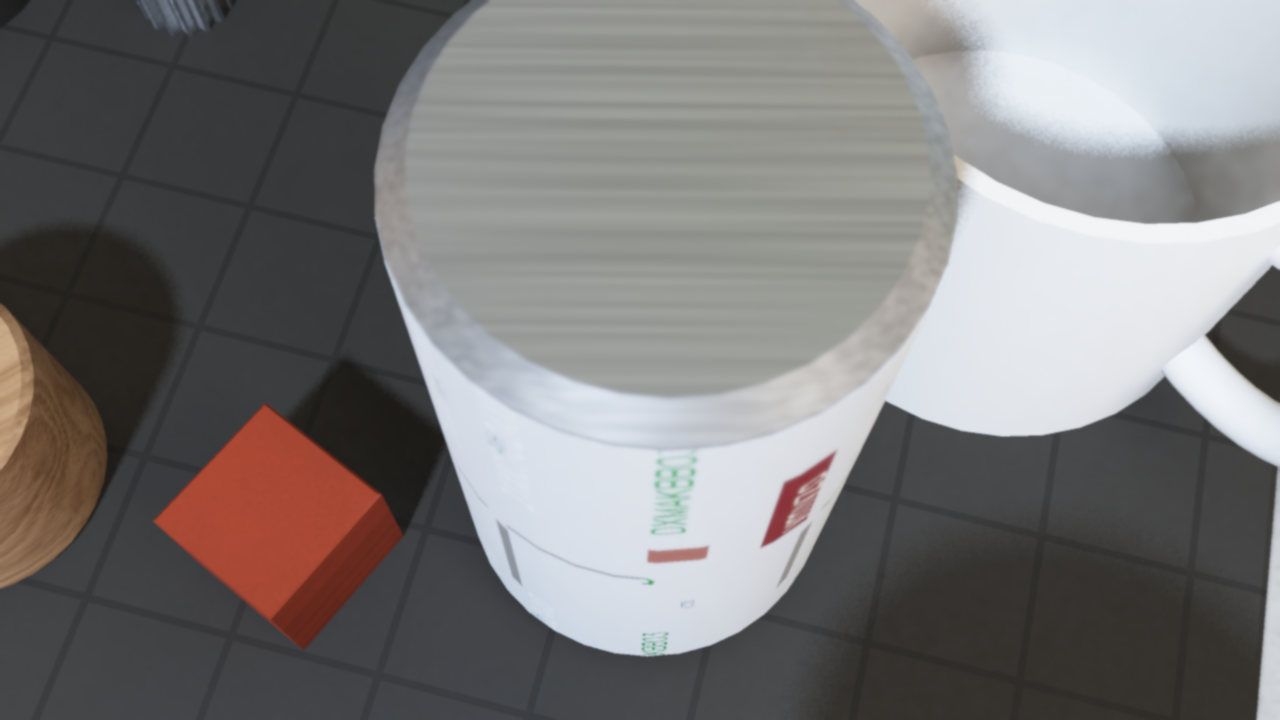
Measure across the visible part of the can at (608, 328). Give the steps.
Actual size ≈ 5.5 cm
Edges: (408, 328), (919, 328)
Size in the image = 919 - 408 = 511 px
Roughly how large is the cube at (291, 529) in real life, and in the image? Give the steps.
Actual size ≈ 3.6 cm
Edges: (211, 460), (357, 587)
Size in the image = sqrt((357 - 211)^2 + (587 - 460)^2) = 194 px
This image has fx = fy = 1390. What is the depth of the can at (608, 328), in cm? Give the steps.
Distance = focal length * actual size / size in the image = 1390 * 5.5 / 511 = 15.0 cm
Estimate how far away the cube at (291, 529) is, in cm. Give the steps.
Distance = focal length * actual size / size in the image = 1390 * 3.6 / 194 = 25.8 cm
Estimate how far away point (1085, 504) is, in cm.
26.7
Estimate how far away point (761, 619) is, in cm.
25.7
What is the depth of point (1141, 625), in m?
0.26
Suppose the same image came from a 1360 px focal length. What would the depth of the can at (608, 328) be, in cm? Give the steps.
Distance = focal length * actual size / size in the image = 1360 * 5.5 / 511 = 14.6 cm
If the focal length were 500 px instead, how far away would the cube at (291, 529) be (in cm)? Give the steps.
Distance = focal length * actual size / size in the image = 500 * 3.6 / 194 = 9.3 cm
